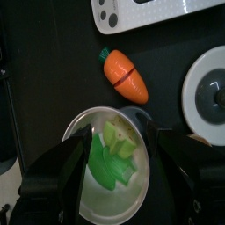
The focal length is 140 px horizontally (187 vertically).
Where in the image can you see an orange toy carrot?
[122,75]

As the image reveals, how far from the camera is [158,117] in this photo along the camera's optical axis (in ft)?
0.784

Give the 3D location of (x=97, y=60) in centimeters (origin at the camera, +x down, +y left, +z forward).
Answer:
(-7.2, 3.0, 25.7)

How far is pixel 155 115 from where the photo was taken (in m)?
0.240

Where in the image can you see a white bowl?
(88, 189)

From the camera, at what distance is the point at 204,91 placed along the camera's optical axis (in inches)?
8.25

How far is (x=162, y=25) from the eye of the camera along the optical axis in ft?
0.750

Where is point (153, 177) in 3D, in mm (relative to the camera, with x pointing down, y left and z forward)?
(91, -75, 257)

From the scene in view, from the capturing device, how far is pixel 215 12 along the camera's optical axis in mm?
212

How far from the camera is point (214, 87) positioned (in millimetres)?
206

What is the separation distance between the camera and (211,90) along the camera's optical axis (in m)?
0.207

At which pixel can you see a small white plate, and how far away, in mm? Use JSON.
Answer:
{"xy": [206, 92], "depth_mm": 209}

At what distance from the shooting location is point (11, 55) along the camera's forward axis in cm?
29.6
